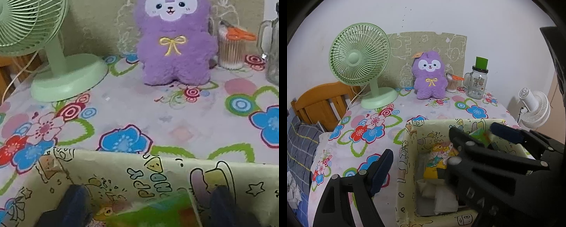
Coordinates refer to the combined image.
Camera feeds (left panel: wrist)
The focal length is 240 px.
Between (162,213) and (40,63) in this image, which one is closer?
(162,213)

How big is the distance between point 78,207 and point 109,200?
0.315 feet

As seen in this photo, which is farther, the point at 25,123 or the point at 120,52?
the point at 120,52

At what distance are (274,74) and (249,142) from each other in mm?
159

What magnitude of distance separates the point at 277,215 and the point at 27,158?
32.0 centimetres

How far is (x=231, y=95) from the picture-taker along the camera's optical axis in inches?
14.30

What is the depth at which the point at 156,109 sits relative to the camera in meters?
0.363

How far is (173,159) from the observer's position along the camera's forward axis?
0.502ft

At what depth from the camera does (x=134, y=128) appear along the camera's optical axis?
335 mm

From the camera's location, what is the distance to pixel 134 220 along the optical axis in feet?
0.391

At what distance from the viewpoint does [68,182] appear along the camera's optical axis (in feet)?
0.617

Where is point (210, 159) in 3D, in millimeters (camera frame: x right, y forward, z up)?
(85, 272, -54)

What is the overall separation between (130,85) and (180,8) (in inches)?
6.38

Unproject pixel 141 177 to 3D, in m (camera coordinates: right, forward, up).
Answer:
(0.001, 0.163, -0.045)

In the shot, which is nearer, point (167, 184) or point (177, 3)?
point (167, 184)

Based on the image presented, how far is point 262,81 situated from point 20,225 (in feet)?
1.345

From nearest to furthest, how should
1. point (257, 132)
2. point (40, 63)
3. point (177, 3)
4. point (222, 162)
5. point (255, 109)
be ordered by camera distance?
point (222, 162), point (257, 132), point (255, 109), point (177, 3), point (40, 63)

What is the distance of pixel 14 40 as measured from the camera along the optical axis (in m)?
0.329

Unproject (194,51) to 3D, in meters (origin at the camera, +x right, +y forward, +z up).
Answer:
(0.089, 0.374, 0.101)

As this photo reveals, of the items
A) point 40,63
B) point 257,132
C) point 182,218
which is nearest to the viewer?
point 182,218

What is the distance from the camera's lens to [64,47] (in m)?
0.571

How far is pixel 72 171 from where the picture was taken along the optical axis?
0.183m

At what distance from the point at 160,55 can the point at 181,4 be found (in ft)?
0.320
